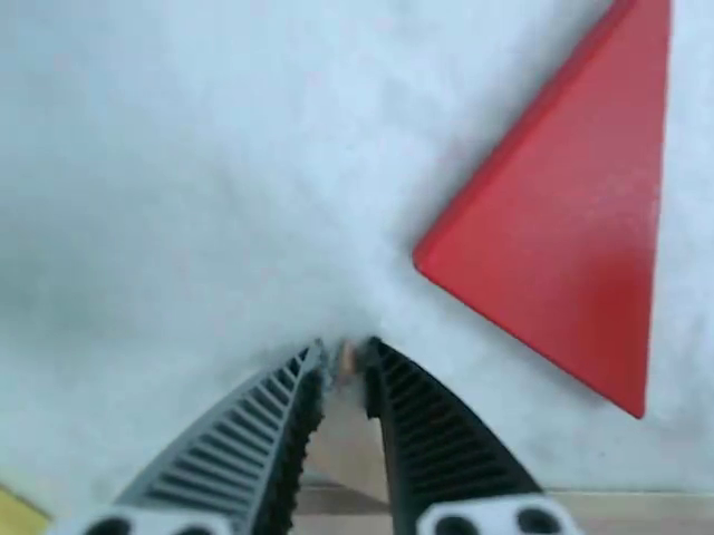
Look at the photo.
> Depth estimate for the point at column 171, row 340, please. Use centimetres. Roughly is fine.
12 cm
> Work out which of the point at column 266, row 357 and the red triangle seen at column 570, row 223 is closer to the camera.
the red triangle seen at column 570, row 223
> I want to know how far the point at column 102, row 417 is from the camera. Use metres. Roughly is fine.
0.13 m
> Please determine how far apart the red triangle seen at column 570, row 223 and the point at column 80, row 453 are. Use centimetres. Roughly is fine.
14 cm
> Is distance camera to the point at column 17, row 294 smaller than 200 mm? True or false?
true
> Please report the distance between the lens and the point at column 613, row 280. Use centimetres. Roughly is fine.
11 cm
